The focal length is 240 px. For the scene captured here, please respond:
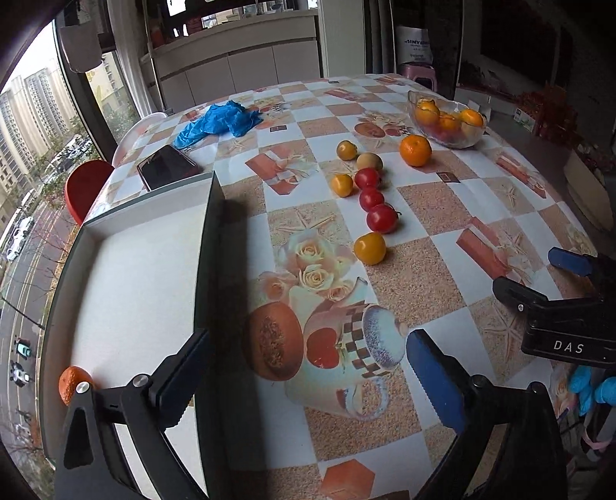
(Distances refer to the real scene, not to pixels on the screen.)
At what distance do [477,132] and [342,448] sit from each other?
0.37 m

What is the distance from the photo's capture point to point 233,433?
0.11 m

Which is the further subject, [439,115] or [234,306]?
[439,115]

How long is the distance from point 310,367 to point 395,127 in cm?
33.6

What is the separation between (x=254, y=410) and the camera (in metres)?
0.12

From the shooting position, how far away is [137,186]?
0.28 meters

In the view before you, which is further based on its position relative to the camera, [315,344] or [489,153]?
[489,153]

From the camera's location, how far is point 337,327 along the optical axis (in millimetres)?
149

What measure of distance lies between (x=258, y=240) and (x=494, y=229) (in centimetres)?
22.5

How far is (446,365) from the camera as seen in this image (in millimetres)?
73

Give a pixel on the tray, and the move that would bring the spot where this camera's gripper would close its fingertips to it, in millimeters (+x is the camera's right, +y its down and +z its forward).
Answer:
[204, 269], offset (-73, -30, 23)

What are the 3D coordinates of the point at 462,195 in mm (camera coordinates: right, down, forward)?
(161, -71, 207)

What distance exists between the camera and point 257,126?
0.33 m

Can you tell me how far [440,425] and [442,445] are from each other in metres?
0.01

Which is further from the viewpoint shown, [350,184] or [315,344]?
[350,184]

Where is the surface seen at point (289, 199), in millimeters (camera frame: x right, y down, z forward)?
(-20, -61, 219)

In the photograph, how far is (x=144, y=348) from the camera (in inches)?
5.60

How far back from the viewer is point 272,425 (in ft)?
0.38
